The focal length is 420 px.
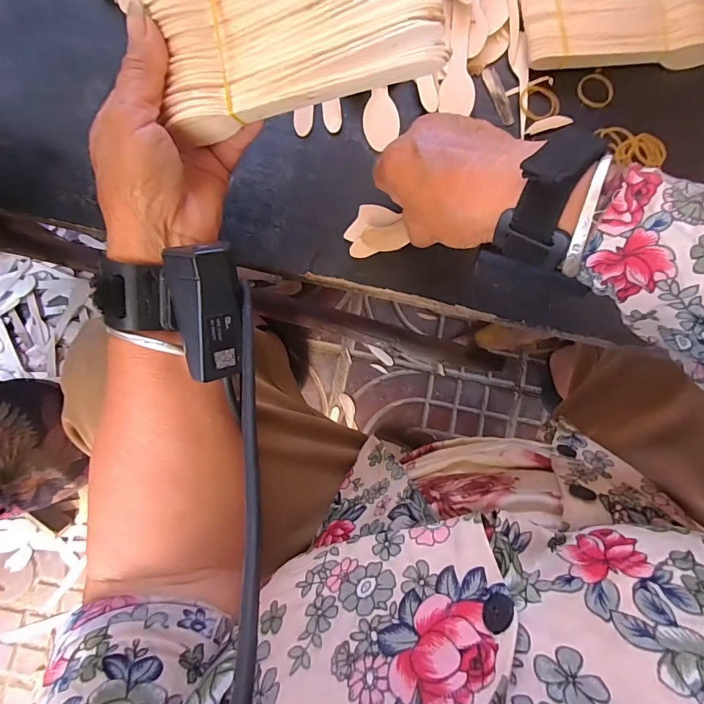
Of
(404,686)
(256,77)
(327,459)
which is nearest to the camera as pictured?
(404,686)

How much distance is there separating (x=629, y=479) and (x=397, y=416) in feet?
1.468

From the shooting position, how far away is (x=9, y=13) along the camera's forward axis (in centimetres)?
33.7

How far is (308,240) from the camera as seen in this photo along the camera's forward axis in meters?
0.322

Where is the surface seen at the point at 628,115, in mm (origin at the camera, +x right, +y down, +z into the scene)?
(234, -200, 355)

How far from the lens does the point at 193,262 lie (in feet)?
0.634

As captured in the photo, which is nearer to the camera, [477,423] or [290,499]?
[290,499]

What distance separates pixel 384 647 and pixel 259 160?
1.075 ft

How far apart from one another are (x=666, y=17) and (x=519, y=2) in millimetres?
122

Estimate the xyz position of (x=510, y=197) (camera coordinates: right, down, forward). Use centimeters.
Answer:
(7.8, -7.7, 20.8)

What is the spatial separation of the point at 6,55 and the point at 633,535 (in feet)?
1.764

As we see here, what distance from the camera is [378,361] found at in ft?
2.447

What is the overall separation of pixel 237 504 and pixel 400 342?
1.278 ft

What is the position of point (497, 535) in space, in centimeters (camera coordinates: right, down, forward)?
(7.2, 9.1, 20.8)

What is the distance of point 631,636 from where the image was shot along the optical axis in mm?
158

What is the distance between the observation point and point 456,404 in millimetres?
748

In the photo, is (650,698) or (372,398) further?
(372,398)

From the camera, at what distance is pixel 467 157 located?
225 millimetres

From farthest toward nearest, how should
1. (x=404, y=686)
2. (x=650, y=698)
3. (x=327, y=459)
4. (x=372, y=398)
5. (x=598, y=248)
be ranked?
(x=372, y=398) > (x=327, y=459) > (x=598, y=248) > (x=404, y=686) > (x=650, y=698)

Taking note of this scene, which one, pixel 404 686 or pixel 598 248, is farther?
pixel 598 248

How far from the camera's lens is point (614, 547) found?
0.194 metres

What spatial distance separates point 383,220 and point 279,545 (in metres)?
0.249

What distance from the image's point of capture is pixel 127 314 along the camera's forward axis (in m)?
0.225
